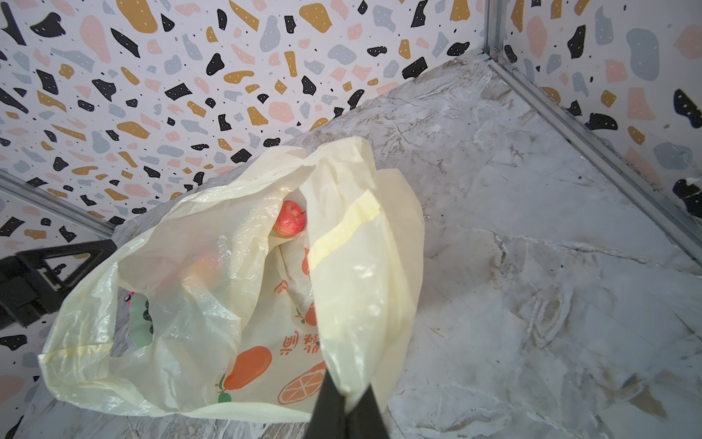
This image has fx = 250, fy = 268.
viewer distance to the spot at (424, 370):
28.1 cm
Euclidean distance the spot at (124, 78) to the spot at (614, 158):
88.9 cm
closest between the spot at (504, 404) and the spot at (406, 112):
the spot at (504, 404)
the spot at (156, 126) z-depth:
59.3 cm
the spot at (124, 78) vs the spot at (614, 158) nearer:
the spot at (614, 158)
